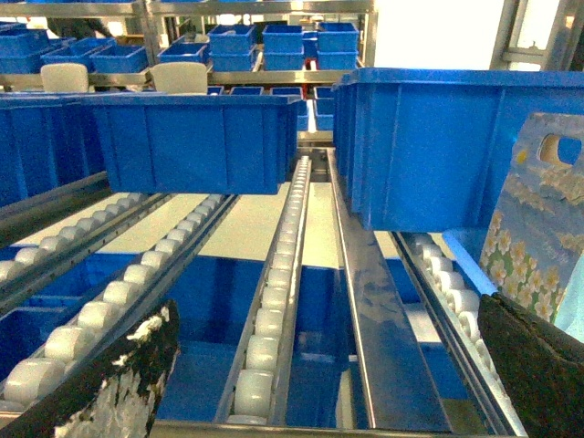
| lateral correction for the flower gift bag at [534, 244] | Right by 0.160 m |
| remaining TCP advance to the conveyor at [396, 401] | 0.046 m |
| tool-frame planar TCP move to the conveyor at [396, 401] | Right by 0.044 m, down by 0.112 m |
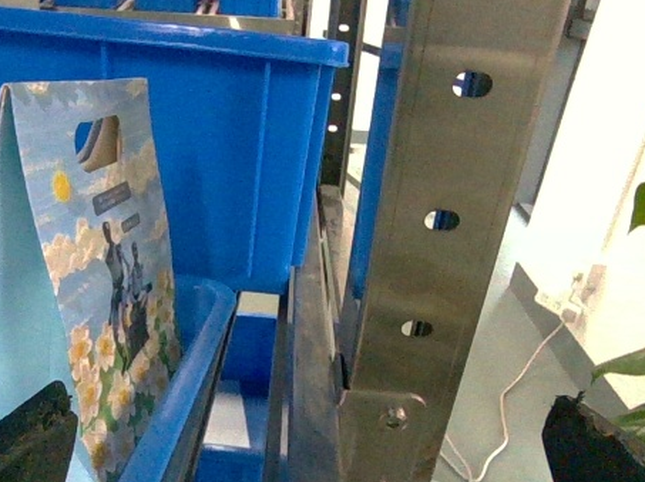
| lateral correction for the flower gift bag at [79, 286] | Left by 0.076 m |
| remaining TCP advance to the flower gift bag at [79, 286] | 0.098 m |
